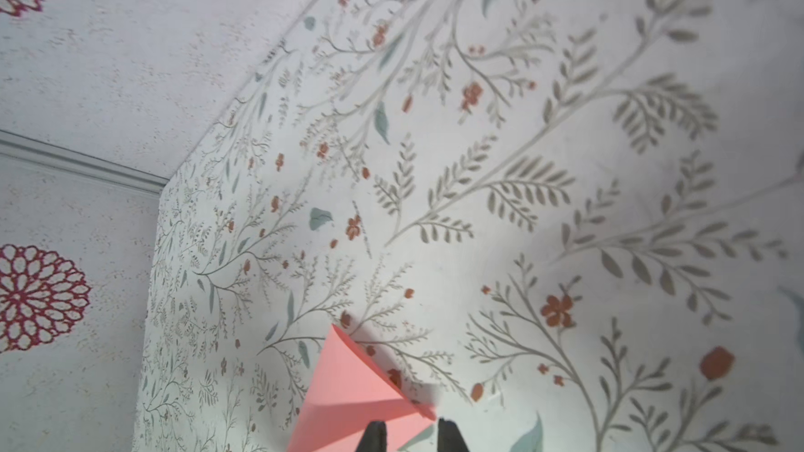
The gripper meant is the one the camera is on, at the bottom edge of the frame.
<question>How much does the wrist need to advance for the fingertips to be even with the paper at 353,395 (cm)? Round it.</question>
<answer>7</answer>
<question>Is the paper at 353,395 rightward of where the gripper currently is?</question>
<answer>Nope.</answer>
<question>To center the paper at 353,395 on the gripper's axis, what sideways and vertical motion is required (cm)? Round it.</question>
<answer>left: 3 and down: 6</answer>
